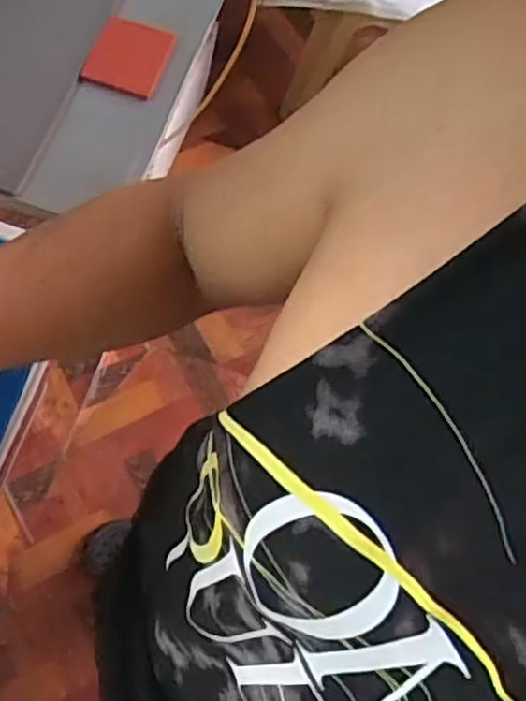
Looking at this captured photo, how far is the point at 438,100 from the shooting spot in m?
0.23

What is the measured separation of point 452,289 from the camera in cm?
21.4

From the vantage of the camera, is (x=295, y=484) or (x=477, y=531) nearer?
(x=477, y=531)

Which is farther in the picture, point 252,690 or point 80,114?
point 80,114

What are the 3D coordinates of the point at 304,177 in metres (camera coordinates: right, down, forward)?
(0.015, -0.071, 0.286)

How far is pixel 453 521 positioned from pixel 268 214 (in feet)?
0.52

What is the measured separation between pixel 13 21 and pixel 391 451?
0.78m

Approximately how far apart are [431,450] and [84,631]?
1.24 meters

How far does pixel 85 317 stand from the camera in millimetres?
369

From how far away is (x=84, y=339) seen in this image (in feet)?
1.23

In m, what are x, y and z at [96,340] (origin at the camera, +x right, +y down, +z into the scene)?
(-0.098, -0.006, 0.380)

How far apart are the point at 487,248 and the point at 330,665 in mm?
173

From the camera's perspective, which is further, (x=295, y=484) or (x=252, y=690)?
(x=252, y=690)

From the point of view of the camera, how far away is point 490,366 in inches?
8.16

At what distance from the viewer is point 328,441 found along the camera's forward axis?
0.789ft

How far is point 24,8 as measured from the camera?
772 mm

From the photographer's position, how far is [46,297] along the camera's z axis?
0.35 meters

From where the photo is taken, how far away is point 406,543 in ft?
0.73

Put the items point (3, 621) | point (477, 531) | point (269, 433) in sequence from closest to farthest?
1. point (477, 531)
2. point (269, 433)
3. point (3, 621)

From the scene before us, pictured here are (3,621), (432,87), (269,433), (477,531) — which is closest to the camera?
(477,531)

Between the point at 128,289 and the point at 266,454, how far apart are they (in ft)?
0.50

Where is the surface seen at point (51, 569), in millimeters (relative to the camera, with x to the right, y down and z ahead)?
(-430, 444, 1298)

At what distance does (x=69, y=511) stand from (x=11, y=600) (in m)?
0.20
